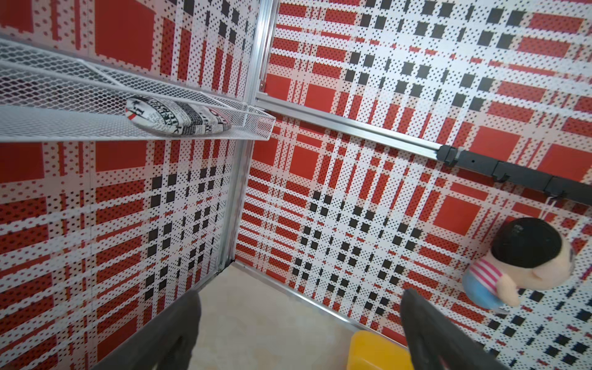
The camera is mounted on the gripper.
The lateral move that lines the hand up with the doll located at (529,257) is 14.6 inches right.
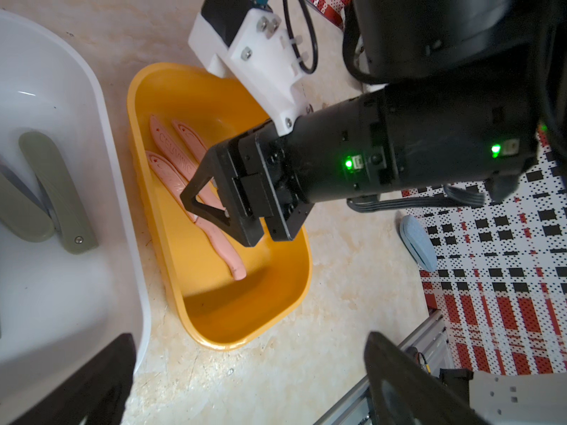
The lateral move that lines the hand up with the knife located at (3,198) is 7.2 inches left.
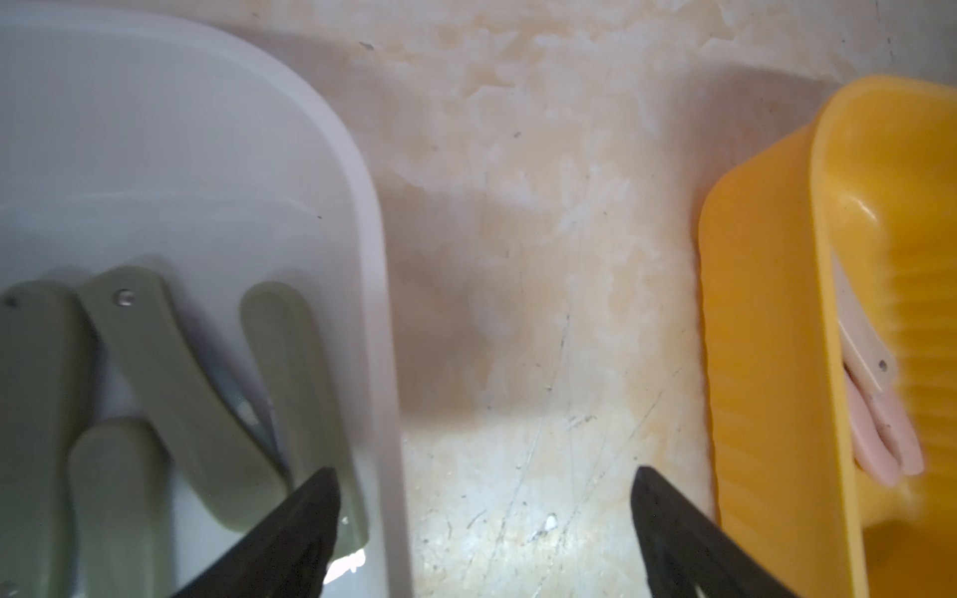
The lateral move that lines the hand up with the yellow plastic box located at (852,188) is 8.9 inches right.
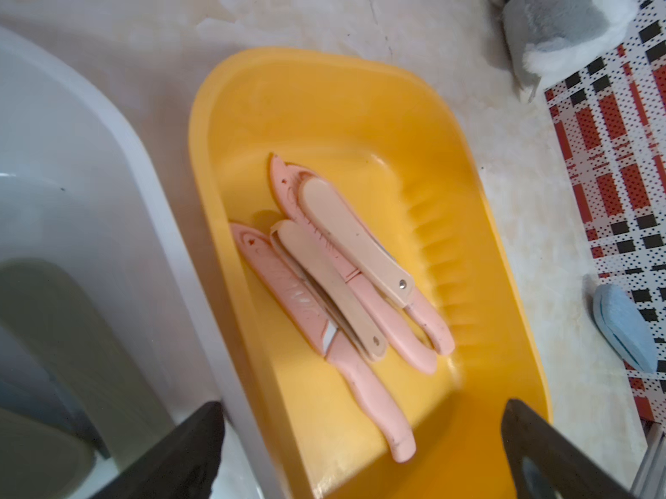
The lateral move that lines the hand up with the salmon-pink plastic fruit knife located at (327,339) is 0.8 inches left.
